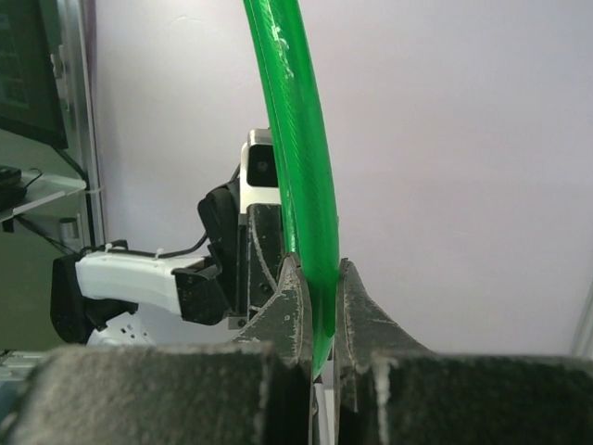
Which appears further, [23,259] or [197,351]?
[23,259]

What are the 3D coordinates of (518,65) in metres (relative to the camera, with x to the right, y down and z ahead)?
(0.390, -0.276, 0.666)

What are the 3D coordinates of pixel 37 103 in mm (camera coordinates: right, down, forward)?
(-347, -160, 564)

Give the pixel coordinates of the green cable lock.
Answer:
(300, 139)

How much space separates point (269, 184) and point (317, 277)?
21.2 centimetres

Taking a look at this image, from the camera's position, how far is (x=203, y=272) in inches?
16.81

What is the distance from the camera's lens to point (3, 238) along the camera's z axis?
765mm

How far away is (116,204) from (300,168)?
71.8cm

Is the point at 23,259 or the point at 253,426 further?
the point at 23,259

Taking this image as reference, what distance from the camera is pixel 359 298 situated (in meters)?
0.103

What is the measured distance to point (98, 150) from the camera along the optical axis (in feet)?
2.337

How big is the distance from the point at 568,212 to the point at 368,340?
33.95 inches

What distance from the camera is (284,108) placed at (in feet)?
0.327

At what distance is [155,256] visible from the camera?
1.623 feet

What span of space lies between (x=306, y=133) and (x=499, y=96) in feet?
2.347

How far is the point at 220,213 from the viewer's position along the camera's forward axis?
1.249 feet

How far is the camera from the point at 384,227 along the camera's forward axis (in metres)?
0.767

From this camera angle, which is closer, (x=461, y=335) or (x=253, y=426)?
(x=253, y=426)
